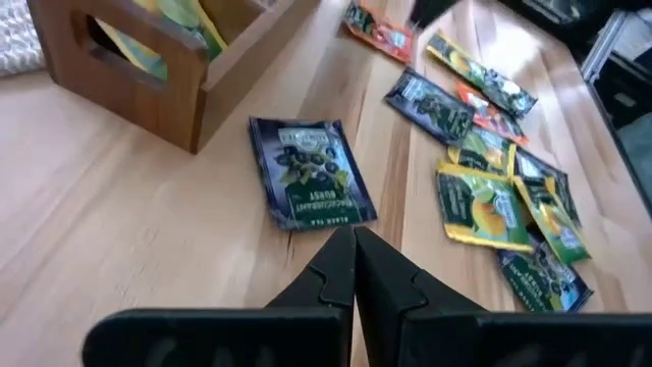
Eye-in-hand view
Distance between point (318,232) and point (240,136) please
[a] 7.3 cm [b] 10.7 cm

[a] 7.3 cm

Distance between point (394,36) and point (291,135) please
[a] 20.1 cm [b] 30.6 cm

[a] 20.1 cm

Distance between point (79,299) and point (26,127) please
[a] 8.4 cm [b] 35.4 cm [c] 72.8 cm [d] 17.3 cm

[a] 8.4 cm

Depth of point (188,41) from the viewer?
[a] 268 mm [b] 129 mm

[b] 129 mm

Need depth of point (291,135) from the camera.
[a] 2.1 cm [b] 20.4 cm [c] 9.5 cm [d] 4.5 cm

[b] 20.4 cm

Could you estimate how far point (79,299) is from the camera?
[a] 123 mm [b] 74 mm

[a] 123 mm

